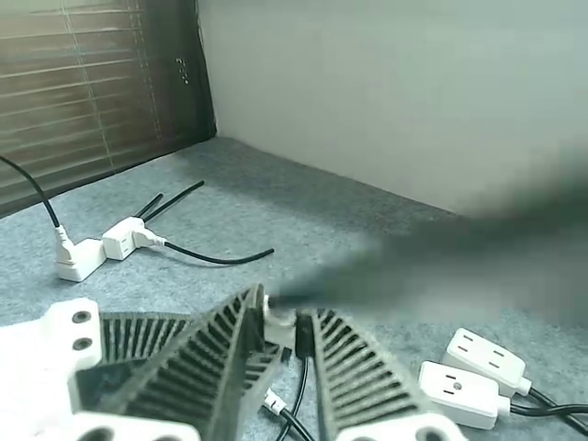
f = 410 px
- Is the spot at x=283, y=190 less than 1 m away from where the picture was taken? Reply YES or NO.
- YES
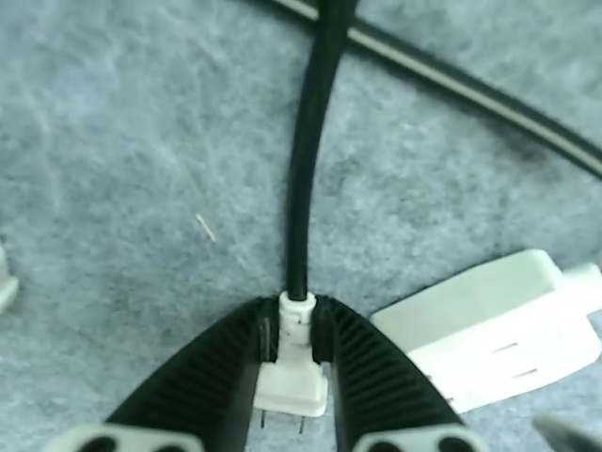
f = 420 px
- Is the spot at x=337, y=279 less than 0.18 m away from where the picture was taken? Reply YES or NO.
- YES
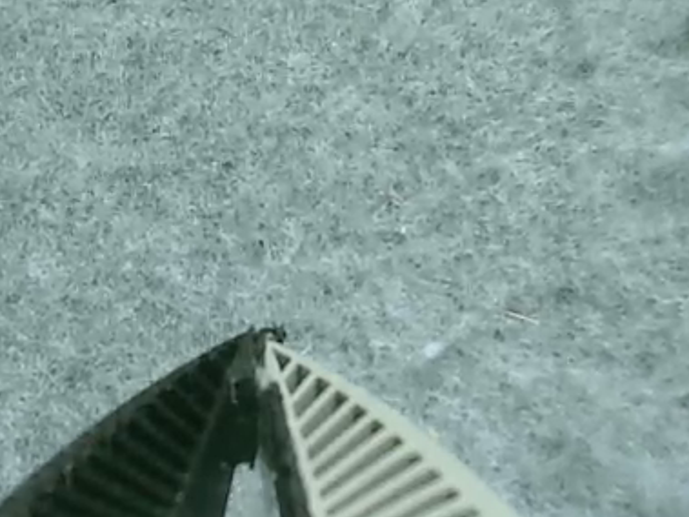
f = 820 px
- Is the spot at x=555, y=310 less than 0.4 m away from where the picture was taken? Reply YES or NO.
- YES
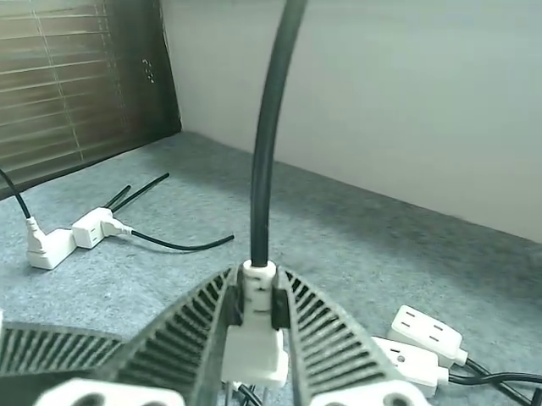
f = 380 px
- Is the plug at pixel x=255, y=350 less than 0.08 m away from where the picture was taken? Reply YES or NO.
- NO
